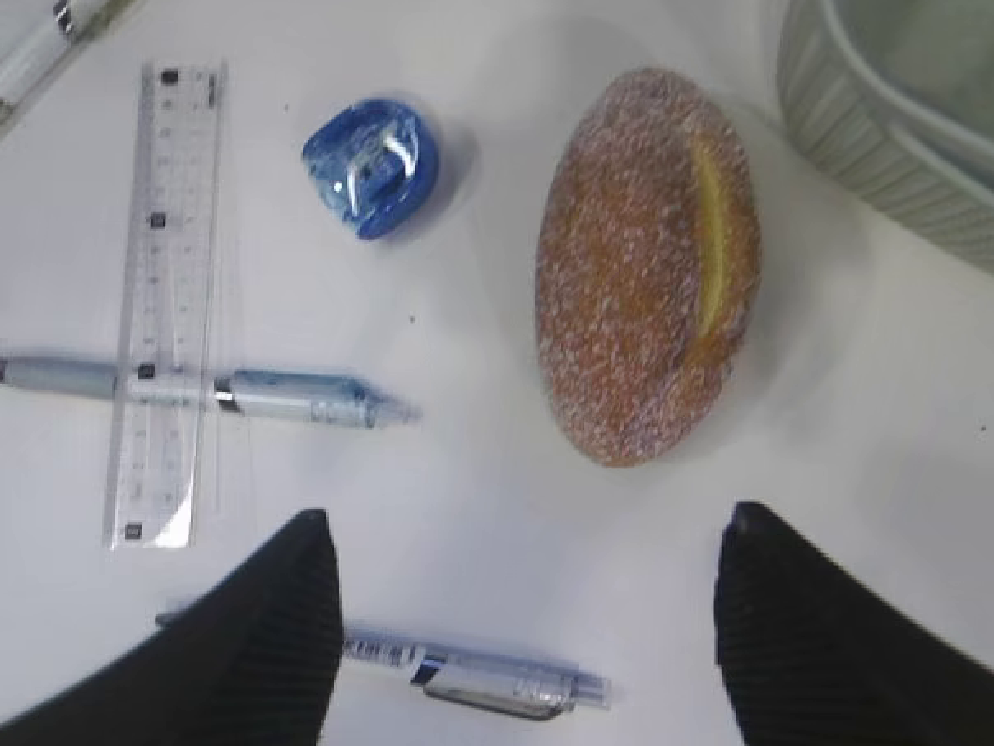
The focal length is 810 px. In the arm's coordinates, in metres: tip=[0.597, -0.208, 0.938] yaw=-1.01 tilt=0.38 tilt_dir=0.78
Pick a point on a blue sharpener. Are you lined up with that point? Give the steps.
Blue sharpener: pixel (374, 165)
Going straight down, the gripper lands at: (547, 421)
Error right in the image ≈ -0.056 m
Error up in the image ≈ 0.079 m
Image right, in the arm's axes = (cos(yaw), sin(yaw)) = (cos(-1.01), sin(-1.01)) = (0.532, -0.847)
Image up, in the arm's axes = (-sin(yaw), cos(yaw)) = (0.847, 0.532)
Move = error right * image right + error up * image up = -0.056 * (0.532, -0.847) + 0.079 * (0.847, 0.532) = (0.037, 0.089) m
Goal = tip + move = (0.597, -0.208) + (0.037, 0.089) = (0.634, -0.119) m
Length of the move = sqrt(0.037^2 + 0.089^2) = 0.096 m
Lined up (within 0.02 m)? 0.096 >= 0.02, so no
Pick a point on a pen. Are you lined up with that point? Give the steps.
Pen: pixel (216, 392)
Going straight down, the gripper lands at: (547, 421)
Error right in the image ≈ -0.111 m
Error up in the image ≈ 0.006 m
Image right, in the arm's axes = (cos(yaw), sin(yaw)) = (cos(-1.01), sin(-1.01)) = (0.532, -0.847)
Image up, in the arm's axes = (-sin(yaw), cos(yaw)) = (0.847, 0.532)
Move = error right * image right + error up * image up = -0.111 * (0.532, -0.847) + 0.006 * (0.847, 0.532) = (-0.054, 0.097) m
Goal = tip + move = (0.597, -0.208) + (-0.054, 0.097) = (0.543, -0.111) m
Length of the move = sqrt((-0.054)^2 + 0.097^2) = 0.111 m
Lined up (within 0.02 m)? 0.111 >= 0.02, so no
